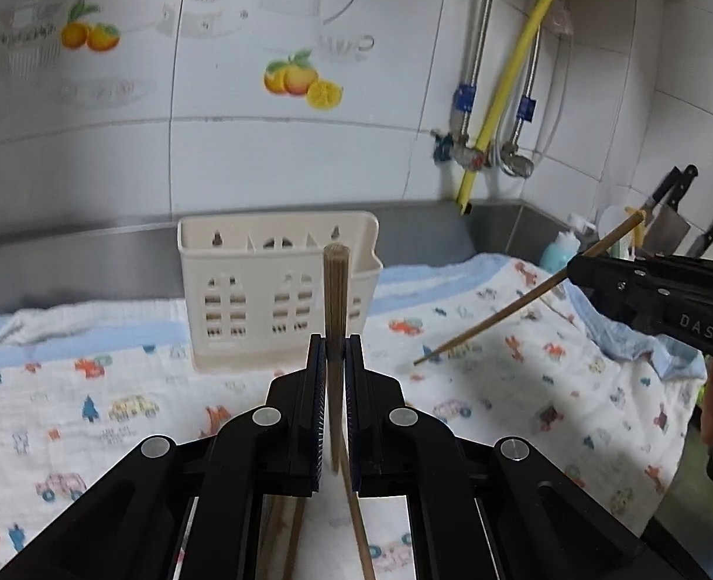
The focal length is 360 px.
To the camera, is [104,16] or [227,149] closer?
[104,16]

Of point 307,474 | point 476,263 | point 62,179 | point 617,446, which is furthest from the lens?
point 476,263

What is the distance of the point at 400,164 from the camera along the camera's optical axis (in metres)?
0.49

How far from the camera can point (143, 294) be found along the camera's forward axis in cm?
36.7

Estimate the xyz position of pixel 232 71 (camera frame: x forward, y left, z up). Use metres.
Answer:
(0.307, 0.128, 0.224)

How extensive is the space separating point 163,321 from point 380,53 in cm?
41.3

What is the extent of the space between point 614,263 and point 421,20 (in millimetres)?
393

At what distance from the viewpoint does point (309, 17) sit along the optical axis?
12.13 inches

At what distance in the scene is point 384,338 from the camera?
0.44 metres

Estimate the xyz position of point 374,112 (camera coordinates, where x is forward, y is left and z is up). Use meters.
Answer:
(0.421, -0.026, 0.226)

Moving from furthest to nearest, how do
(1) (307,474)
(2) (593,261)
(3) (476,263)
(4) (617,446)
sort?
(3) (476,263) → (4) (617,446) → (2) (593,261) → (1) (307,474)

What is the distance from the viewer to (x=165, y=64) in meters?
0.27

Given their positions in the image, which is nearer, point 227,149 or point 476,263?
point 227,149

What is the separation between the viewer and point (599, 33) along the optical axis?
0.42m

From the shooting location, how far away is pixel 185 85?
0.958ft

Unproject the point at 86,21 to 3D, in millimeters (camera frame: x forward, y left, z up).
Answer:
(193, 254, 245)

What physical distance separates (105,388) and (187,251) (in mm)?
174

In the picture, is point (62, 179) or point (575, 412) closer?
point (62, 179)

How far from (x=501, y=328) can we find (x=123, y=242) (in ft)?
1.63

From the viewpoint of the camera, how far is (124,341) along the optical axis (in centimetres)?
33.3

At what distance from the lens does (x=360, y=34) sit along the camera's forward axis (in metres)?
0.35

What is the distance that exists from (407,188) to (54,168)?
472mm

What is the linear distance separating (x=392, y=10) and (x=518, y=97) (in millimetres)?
279
